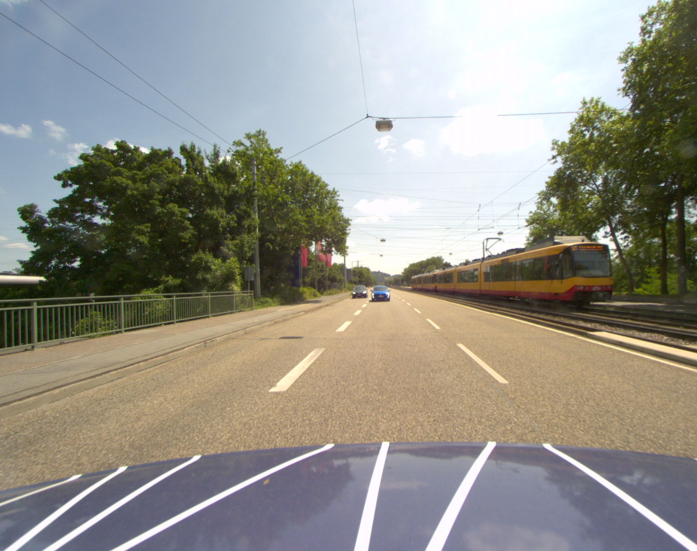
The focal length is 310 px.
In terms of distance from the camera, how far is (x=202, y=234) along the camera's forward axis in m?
21.6

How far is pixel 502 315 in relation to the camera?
13.1m

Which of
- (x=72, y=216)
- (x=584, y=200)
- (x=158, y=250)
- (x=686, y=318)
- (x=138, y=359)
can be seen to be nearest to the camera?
(x=138, y=359)

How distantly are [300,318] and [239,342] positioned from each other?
23.4ft

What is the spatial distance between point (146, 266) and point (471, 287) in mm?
26023

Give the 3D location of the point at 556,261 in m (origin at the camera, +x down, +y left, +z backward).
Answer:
(-0.72, -10.52, -14.62)

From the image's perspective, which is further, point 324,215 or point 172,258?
point 324,215

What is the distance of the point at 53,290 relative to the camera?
22.1 meters

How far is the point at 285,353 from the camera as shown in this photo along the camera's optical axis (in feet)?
26.4

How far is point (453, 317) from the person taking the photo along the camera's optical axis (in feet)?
46.1

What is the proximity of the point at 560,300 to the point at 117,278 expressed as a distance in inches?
893

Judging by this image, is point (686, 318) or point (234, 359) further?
point (686, 318)

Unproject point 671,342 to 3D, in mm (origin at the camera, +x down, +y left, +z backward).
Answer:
(1740, -8347, -7078)

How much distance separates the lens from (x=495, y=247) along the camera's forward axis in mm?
27272

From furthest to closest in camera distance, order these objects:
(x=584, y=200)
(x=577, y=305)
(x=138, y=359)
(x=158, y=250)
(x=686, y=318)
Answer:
(x=584, y=200), (x=158, y=250), (x=577, y=305), (x=686, y=318), (x=138, y=359)

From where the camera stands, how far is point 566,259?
1420 cm

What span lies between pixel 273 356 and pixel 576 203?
1426 inches

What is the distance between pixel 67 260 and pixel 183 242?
7896 millimetres

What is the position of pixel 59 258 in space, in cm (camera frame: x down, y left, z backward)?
(-93, 1675, -2080)

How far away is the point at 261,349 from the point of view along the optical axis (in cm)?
876

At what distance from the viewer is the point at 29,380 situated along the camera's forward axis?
617cm

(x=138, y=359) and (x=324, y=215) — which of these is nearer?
(x=138, y=359)

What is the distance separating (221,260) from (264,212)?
6.54m
